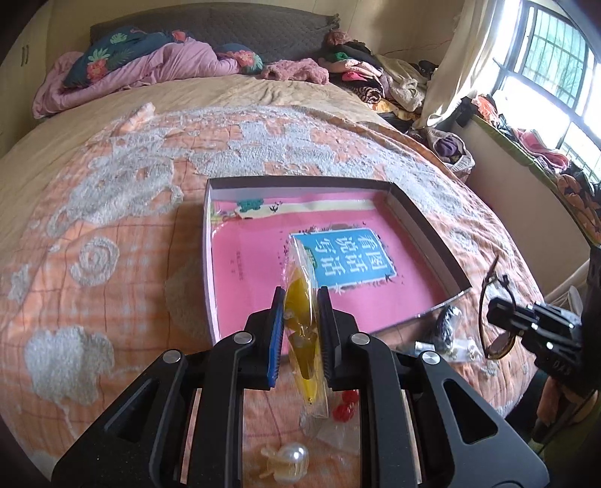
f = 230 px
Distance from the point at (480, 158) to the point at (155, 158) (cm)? Roughly 197.2 centimeters.
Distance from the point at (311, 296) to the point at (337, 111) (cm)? Roughly 86.6 centimeters.
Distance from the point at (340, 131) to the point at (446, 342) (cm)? Roughly 61.0 centimeters.
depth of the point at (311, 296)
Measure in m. It's roughly 0.102 meters from the lens.
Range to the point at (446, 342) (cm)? I'd say 19.1 centimeters.
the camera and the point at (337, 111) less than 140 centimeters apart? Yes
